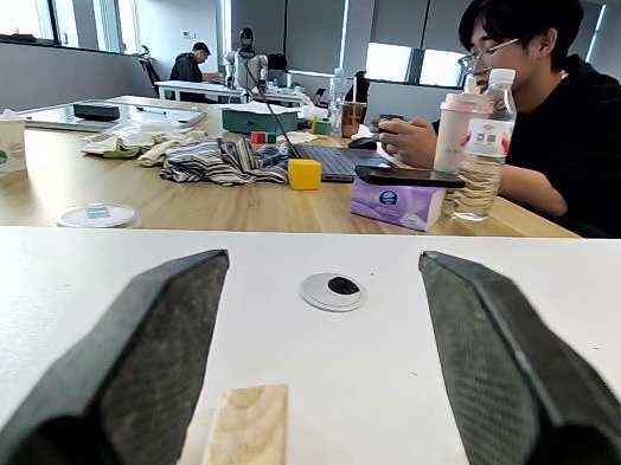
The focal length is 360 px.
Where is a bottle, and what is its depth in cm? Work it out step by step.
Pixel: (488, 134)
Opposite edges: (470, 219), (504, 69)
Apparent size = √((504 - 470)² + (219 - 69)²) = 154 px
Real size ≈ 22.4 cm
Distance = focal length · real size / apparent size = 360 · 22.4 / 154 = 52.4 cm
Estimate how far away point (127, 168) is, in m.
0.656
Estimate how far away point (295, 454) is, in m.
0.181
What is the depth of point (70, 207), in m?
0.450
